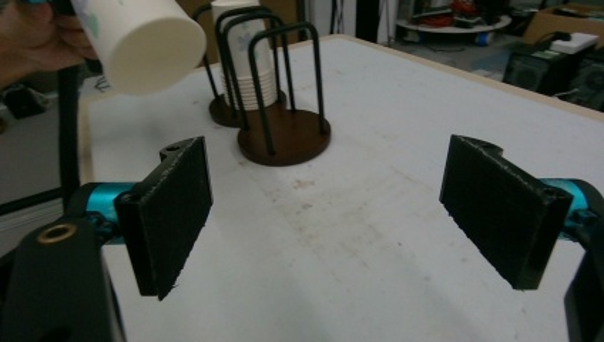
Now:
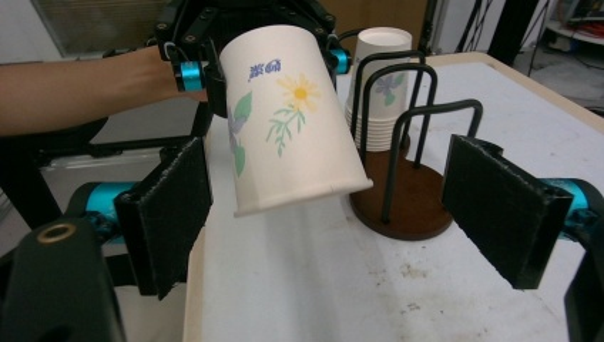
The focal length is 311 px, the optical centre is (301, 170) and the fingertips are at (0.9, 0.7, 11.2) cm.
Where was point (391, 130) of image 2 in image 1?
[262, 85]
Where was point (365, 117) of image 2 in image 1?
[234, 77]
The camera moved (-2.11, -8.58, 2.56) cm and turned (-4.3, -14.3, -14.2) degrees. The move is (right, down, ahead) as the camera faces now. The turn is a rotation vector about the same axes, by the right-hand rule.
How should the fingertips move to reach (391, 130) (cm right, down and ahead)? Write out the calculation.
In image 1: (262, 85)
Lens distortion: small
Corrected for the turn = (262, 85) rotated by (4.3, 14.3, 14.2) degrees = (365, 61)
Shift in y = 61 - 130 = -69 px
Pixels from centre = 61 - 170 = -109 px
Depth = (focal length * move down - pixels from centre * move ahead) / shift = (311 * (-8.58) - (-109) * 2.56) / (-69) = (-2668.38 - (-279.04)) / (-69) = -2389.34 / (-69) = 34.6 cm
Right of the camera = (x - centre x) * depth / focal length = (391 - 301) * 34.6 / 311 = 10.0 cm
Down from the camera = (y - centre y) * depth / focal length = (130 - 170) * 34.6 / 311 = -4.5 cm
Offset = (right, down, depth) - fingertips = (10.0, -4.5, 34.6) - (0.9, 0.7, 11.2) = (9.1, -5.2, 23.4) cm
If I closed now, would that point be between the fingertips? no
